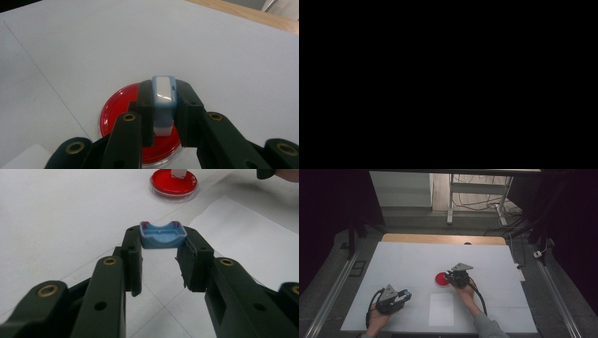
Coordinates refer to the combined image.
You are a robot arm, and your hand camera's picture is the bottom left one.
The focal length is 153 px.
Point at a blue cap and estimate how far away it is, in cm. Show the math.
Location: (162, 235)
Edges: (141, 235), (187, 234)
Size in pixels = √((187 - 141)² + (235 - 234)²) = 46 px
Physical size ≈ 3.1 cm
Distance = focal length · physical size / size in pixels = 153 · 3.1 / 46 = 10.3 cm
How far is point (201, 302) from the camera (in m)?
0.15
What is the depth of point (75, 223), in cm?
20.9
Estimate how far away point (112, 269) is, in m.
0.07
